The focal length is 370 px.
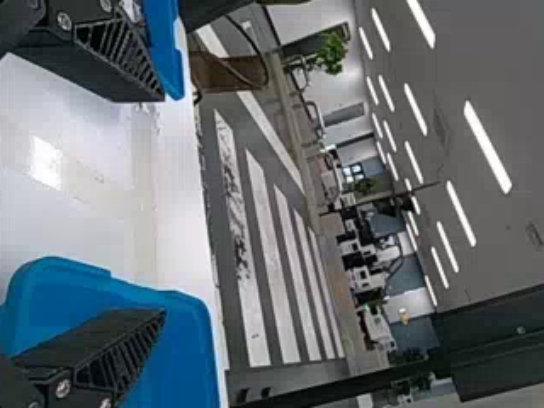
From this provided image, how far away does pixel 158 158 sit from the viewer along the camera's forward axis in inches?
23.79

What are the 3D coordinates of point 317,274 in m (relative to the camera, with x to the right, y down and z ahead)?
(0.741, 1.149, 5.984)

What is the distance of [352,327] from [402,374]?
6126 millimetres

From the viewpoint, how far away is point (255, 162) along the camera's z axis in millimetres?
4356

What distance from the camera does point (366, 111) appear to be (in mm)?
7758

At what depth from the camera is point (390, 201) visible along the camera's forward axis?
25.175 feet

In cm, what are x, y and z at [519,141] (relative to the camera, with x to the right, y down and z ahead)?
(250.1, -62.9, 353.0)

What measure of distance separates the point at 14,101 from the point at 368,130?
798.3 cm

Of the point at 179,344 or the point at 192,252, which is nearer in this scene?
the point at 179,344

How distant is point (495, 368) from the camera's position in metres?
1.367

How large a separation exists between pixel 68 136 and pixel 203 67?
1717 mm

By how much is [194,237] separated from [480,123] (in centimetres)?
463.9

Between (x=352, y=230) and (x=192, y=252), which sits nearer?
(x=192, y=252)

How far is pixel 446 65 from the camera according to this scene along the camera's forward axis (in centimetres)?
474.6

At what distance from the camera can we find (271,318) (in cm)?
322.9

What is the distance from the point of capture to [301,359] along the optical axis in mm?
3707

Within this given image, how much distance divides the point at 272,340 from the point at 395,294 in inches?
291.43

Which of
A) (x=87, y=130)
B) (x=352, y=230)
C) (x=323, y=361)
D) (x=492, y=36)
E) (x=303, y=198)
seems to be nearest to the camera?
(x=87, y=130)

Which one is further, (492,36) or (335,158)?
(335,158)

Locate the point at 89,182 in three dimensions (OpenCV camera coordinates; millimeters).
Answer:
(-207, -24, 436)

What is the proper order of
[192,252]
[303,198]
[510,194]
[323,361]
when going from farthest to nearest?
[303,198]
[323,361]
[510,194]
[192,252]

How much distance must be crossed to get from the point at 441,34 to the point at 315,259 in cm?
380.6

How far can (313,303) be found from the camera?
497.7 cm
